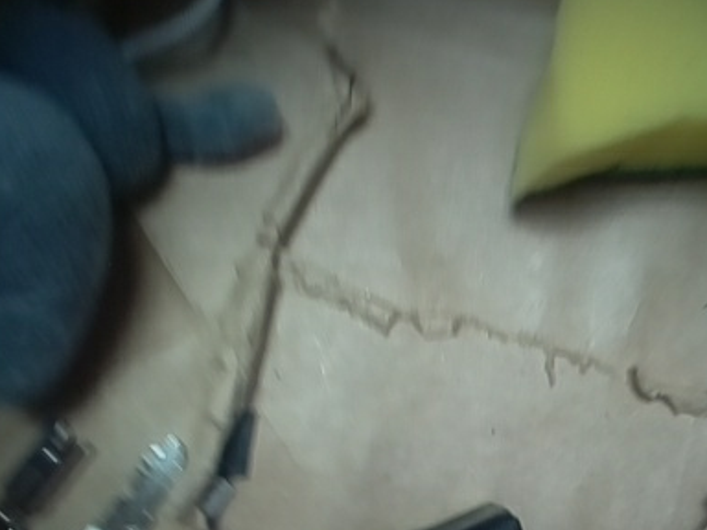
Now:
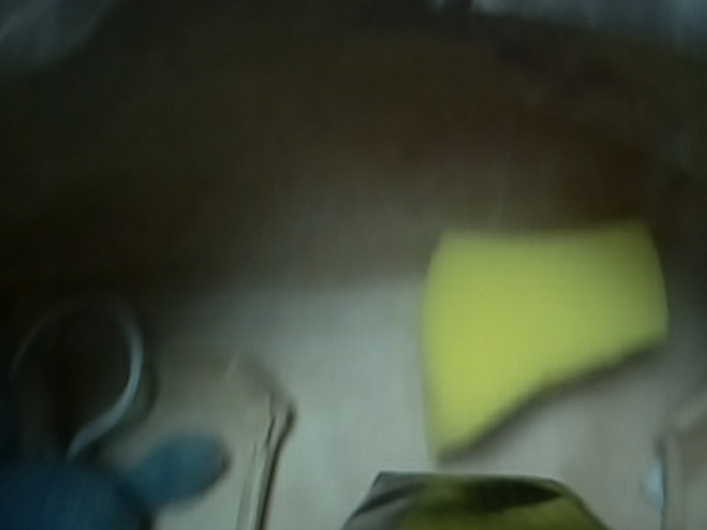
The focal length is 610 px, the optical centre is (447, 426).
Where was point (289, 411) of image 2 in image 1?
[367, 103]
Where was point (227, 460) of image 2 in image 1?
[282, 133]
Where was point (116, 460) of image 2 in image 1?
[158, 87]
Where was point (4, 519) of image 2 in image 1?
[21, 56]
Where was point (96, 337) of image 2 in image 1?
out of view
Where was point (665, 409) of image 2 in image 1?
out of view
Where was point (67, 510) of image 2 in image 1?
[93, 82]
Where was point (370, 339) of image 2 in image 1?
[479, 60]
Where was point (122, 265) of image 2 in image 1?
out of view
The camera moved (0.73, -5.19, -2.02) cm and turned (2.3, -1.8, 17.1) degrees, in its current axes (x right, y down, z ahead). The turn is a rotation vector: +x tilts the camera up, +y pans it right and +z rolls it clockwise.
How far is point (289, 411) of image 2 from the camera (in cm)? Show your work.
Match in image 1: (367, 103)
Lens distortion: too large to triangulate
Estimated depth ~ 15.1 cm
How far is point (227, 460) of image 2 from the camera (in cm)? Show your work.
Match in image 1: (282, 133)
Lens distortion: too large to triangulate
Estimated depth ~ 14.8 cm
